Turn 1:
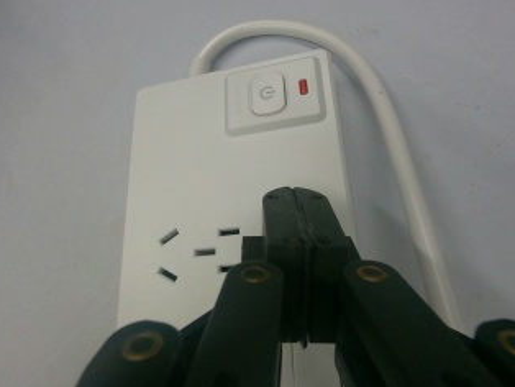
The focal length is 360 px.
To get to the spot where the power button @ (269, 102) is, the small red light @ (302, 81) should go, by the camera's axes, 12mm to the left, 8mm down and 1mm forward.
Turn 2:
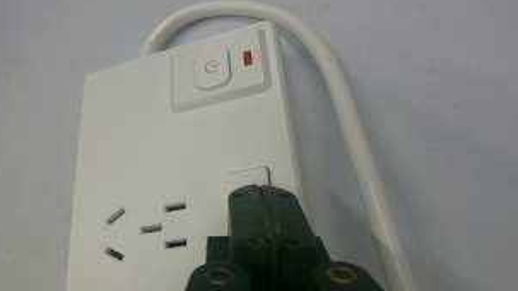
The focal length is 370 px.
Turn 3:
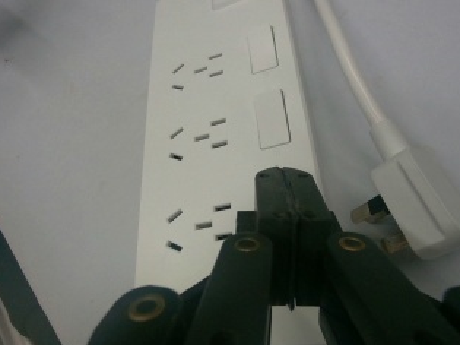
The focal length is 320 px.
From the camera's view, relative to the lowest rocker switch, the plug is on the right.
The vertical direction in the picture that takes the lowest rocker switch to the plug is down.
